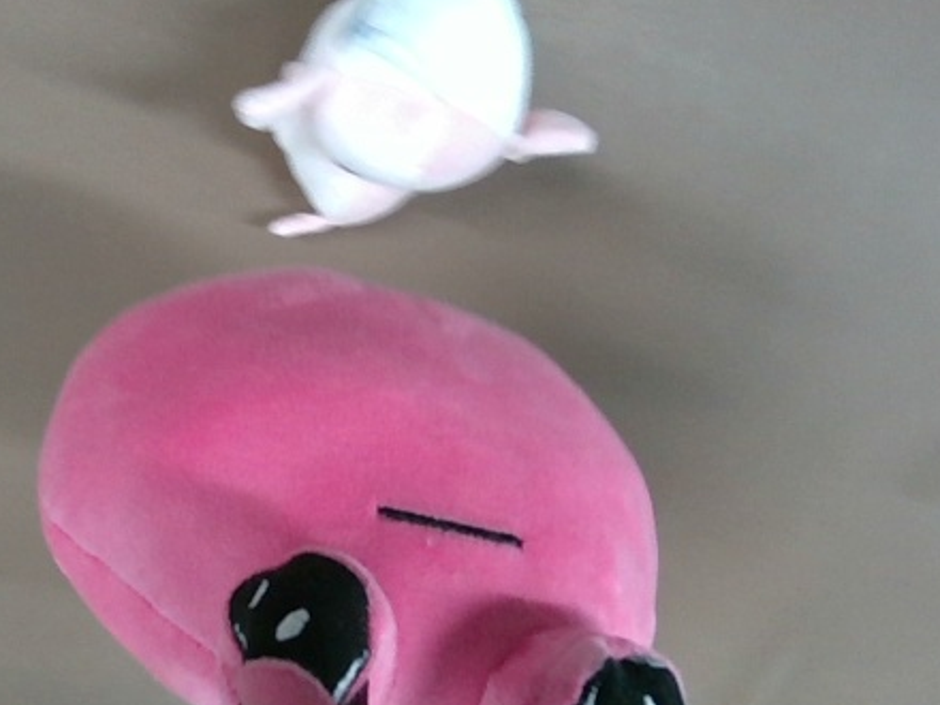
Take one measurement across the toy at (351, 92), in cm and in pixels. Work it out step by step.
Actual span ≈ 13.3 cm
Edge pixels: (248, 125), (529, 36)
Apparent span = √((529 - 248)² + (125 - 36)²) = 295 px
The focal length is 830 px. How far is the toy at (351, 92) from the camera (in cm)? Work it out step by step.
Distance from the camera = focal length · actual span / apparent span = 830 · 13.3 / 295 = 37.4 cm
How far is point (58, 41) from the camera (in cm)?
45.2
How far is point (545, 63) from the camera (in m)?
0.515
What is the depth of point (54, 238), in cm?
49.9
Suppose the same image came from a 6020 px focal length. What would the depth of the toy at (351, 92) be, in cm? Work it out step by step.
Distance from the camera = focal length · actual span / apparent span = 6020 · 13.3 / 295 = 271.4 cm
